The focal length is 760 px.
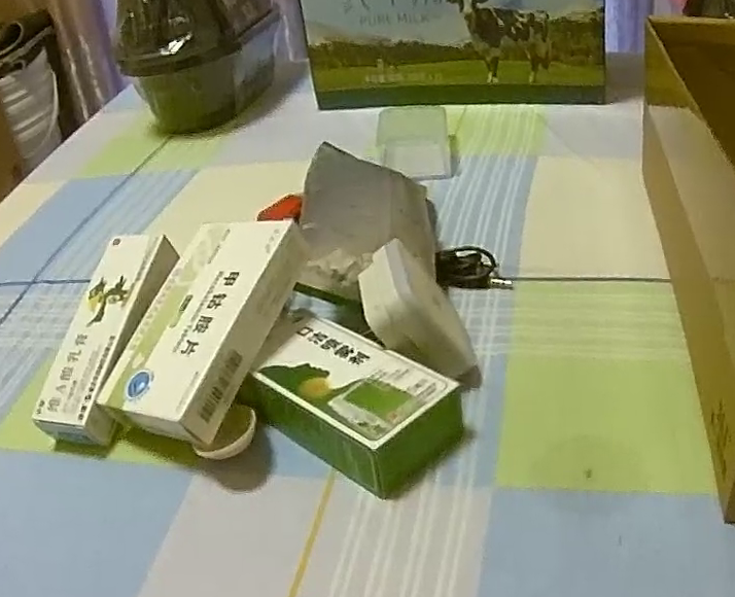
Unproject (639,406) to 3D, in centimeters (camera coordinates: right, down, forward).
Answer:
(13.5, 5.0, 36.5)

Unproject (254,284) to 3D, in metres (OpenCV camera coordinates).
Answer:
(-0.055, -0.007, 0.377)

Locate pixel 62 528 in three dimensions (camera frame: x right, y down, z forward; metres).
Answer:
(-0.152, 0.108, 0.347)

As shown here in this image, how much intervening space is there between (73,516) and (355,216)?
230 mm

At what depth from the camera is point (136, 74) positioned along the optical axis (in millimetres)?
692

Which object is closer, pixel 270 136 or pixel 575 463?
pixel 575 463

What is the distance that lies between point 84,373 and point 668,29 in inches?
16.93

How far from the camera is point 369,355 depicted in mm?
376

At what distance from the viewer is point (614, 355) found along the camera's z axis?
399 mm

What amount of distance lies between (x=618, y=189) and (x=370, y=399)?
0.976 feet

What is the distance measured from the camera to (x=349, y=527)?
0.326m

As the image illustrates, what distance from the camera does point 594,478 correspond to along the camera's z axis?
0.330 meters

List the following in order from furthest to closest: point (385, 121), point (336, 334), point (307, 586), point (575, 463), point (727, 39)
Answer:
point (385, 121)
point (727, 39)
point (336, 334)
point (575, 463)
point (307, 586)

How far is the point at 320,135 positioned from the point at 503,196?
0.683 feet

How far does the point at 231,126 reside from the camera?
74.6 cm

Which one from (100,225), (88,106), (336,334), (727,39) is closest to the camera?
(336,334)

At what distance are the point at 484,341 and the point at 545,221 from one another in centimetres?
13.6

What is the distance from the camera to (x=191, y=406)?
13.65 inches

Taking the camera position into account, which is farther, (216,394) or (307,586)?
(216,394)

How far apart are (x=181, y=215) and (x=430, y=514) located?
36.5cm

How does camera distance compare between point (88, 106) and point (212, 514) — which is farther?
point (88, 106)

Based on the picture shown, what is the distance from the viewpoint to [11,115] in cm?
151.8

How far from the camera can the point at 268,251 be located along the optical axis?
38.7 centimetres
